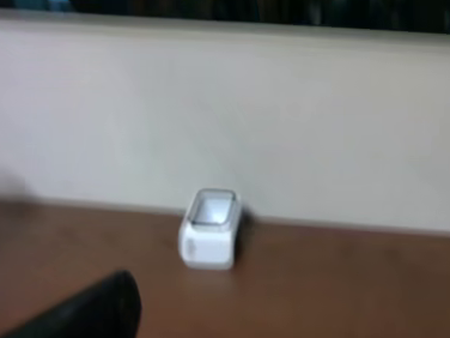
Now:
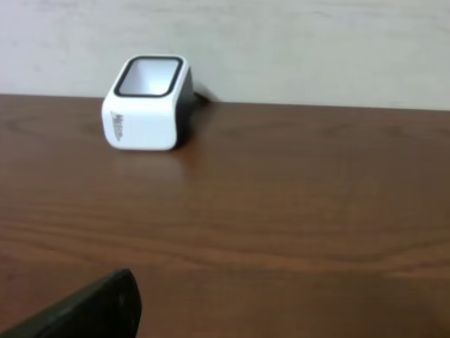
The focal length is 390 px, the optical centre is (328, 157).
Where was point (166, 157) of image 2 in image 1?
[223, 273]
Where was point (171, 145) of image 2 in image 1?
[229, 266]
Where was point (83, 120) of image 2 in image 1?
[161, 236]
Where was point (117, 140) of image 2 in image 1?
[190, 261]
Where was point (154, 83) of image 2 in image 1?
[216, 212]
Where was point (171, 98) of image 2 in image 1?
[229, 228]
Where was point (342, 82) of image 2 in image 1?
[353, 208]
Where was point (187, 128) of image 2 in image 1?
[238, 248]
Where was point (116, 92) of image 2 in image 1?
[189, 220]
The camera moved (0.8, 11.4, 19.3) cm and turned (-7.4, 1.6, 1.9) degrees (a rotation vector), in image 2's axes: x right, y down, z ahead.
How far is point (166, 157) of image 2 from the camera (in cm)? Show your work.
Same point in image 1: (223, 273)
Lens distortion: small
Without the rotation = (223, 273) rotated by (7.4, -1.6, -1.9) degrees = (218, 224)
Parallax in y = 224 − 157 = 67 px
Pixels from centre = 224 − 157 = 67 px
Depth = (focal length × move down − pixels from centre × move ahead) ÷ parallax = (390 × 11.4 − 67 × 19.3) ÷ 67 = (4446 − 1293.1) ÷ 67 = 3152.9 ÷ 67 = 47.1 cm
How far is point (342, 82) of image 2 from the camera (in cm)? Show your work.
Same point in image 1: (353, 208)
Lens distortion: small
Without the rotation = (353, 208) rotated by (7.4, -1.6, -1.9) degrees = (343, 157)
Parallax in y = 157 − 82 = 75 px
Pixels from centre = 157 − 157 = 0 px
Depth = (focal length × move down − pixels from centre × move ahead) ÷ parallax = (390 × 11.4 − 0 × 19.3) ÷ 75 = (4446 − 0) ÷ 75 = 4446 ÷ 75 = 59.3 cm
